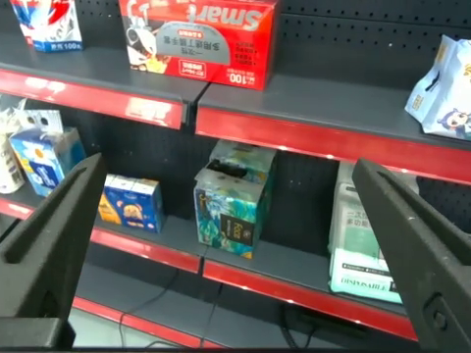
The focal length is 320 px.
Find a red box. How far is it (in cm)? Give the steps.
Position in the image: (202, 39)
Opposite edges: (128, 44), (273, 44)
Size in pixels = 273 - 128 = 145 px
Physical size ≈ 23.0 cm
Depth = focal length * physical size / size in pixels = 320 * 23.0 / 145 = 50.8 cm
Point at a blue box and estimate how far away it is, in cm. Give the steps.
Position in the image: (49, 152)
Opposite edges: (24, 168), (78, 139)
Size in pixels = sqrt((78 - 24)^2 + (168 - 139)^2) = 61 px
Physical size ≈ 14.6 cm
Depth = focal length * physical size / size in pixels = 320 * 14.6 / 61 = 76.6 cm
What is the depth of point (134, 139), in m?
0.925
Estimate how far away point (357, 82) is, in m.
0.509
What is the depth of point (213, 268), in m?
0.717
